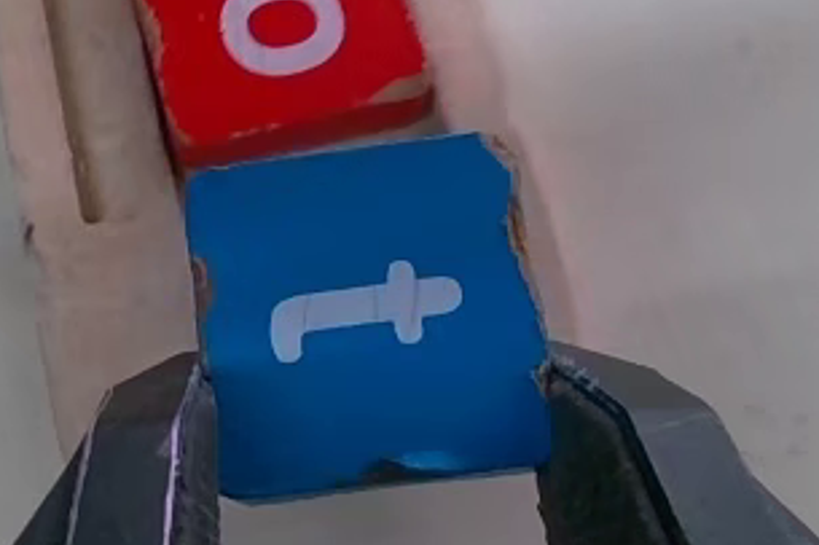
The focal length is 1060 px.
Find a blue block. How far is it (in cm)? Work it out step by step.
Location: (374, 328)
Edge pixels: (201, 339), (529, 296)
Span in the image = √((529 - 201)² + (339 - 296)²) = 331 px
Actual span ≈ 3.0 cm
Distance from the camera = focal length × actual span / span in the image = 1060 × 3.0 / 331 = 9.6 cm
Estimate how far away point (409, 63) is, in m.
0.123
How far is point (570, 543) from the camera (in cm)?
8.8
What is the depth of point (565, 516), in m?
0.088
